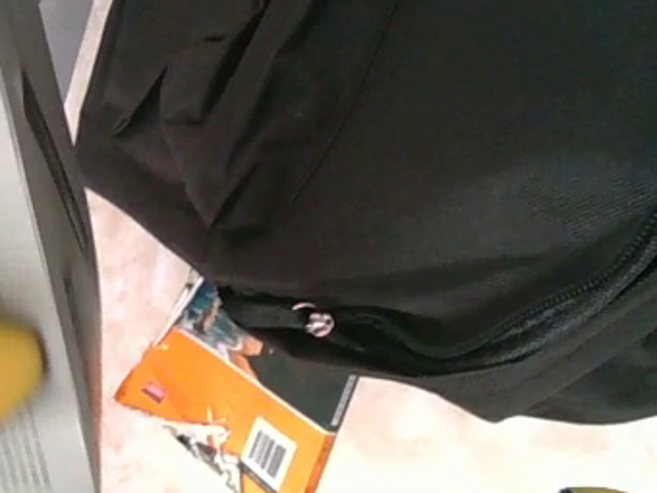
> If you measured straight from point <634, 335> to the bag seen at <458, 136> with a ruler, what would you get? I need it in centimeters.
around 8.4 cm
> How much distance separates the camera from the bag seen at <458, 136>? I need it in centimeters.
around 26.9 cm
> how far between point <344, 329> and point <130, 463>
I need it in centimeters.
around 30.5 cm
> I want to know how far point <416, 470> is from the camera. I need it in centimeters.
around 37.3 cm
